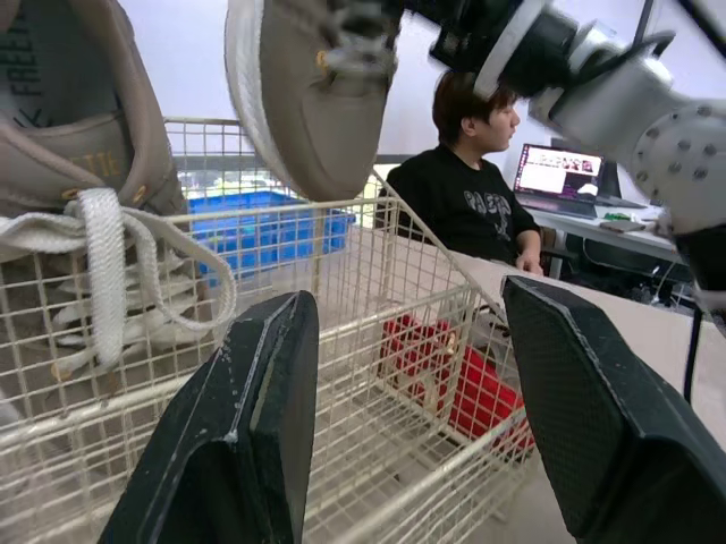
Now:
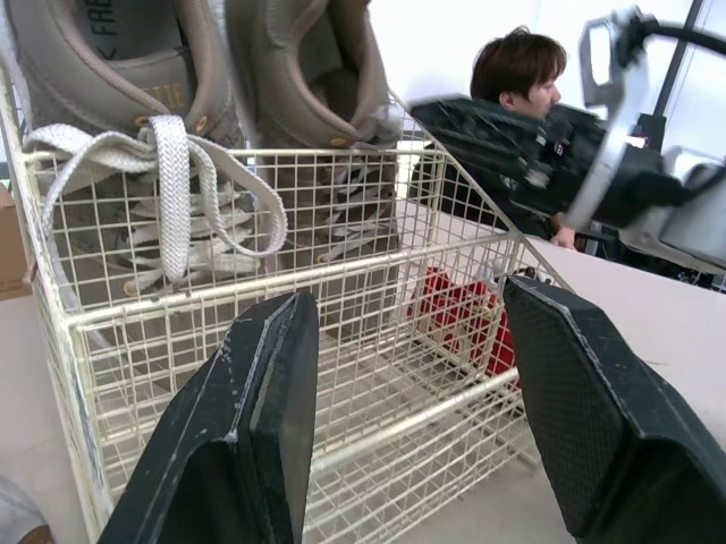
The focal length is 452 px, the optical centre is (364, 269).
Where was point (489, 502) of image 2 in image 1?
out of view
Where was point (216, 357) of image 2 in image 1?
on the gripper
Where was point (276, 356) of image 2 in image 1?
on the gripper
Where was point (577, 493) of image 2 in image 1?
on the gripper
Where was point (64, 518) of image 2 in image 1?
out of view
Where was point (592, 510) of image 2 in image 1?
on the gripper
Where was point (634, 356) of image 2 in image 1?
on the gripper
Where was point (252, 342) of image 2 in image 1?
on the gripper
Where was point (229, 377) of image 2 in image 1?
on the gripper
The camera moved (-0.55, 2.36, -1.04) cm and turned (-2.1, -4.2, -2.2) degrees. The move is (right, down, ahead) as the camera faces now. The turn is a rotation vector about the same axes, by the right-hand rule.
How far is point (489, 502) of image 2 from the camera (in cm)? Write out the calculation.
In image 1: out of view, so can't triangulate
Depth ~ 23.6 cm
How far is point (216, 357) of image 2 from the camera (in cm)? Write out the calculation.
In image 1: it moves with the camera, so can't triangulate
Depth ~ 6.7 cm
